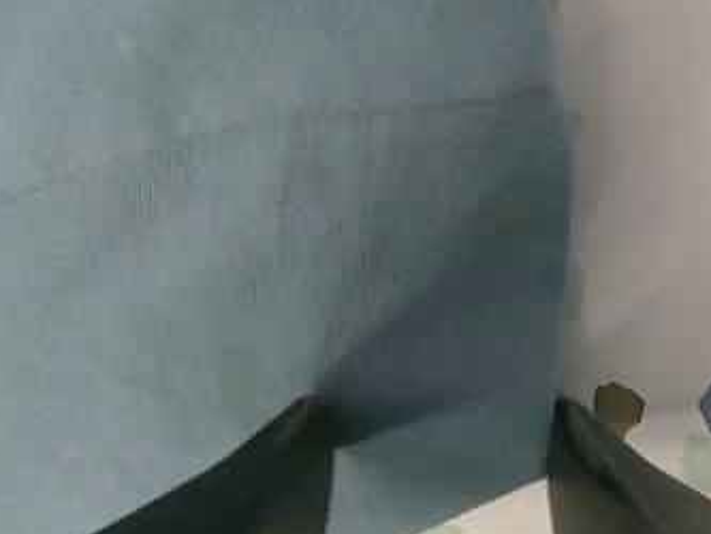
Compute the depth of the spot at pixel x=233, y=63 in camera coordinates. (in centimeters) Somewhere near 11.8 centimeters.
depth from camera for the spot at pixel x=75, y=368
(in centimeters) It's about 15.8 centimeters away.
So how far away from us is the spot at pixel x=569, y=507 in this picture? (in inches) The spot at pixel x=569, y=507 sits about 5.0 inches away.
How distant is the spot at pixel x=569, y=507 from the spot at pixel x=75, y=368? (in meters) About 0.091 meters apart.
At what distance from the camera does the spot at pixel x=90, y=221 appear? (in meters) Depth: 0.138 meters.
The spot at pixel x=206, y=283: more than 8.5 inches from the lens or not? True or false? False.
